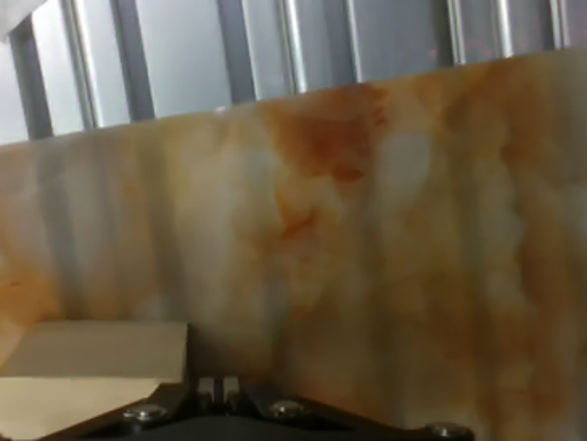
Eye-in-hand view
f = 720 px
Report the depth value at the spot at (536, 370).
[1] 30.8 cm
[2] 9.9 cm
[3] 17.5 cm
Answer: 1
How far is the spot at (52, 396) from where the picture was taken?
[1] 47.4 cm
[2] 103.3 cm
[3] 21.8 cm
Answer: 3
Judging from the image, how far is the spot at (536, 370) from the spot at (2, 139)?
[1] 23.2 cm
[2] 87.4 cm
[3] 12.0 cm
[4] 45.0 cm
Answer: 1
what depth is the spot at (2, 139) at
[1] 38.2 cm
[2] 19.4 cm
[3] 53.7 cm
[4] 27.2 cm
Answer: 4
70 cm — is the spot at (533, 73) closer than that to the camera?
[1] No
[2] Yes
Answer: 2
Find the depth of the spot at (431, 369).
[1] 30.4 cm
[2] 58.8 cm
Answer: 1
